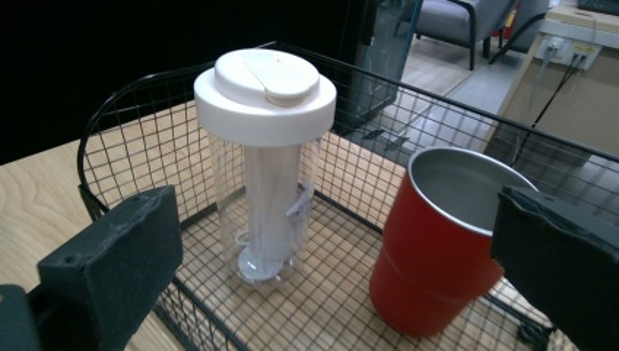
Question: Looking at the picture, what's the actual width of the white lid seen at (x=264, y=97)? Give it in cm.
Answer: 7.7 cm.

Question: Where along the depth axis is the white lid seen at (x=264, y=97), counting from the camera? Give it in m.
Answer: 0.163 m.

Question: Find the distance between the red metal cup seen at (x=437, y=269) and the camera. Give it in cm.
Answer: 18.7 cm.

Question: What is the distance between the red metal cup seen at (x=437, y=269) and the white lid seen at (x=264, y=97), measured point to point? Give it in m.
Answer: 0.139 m.

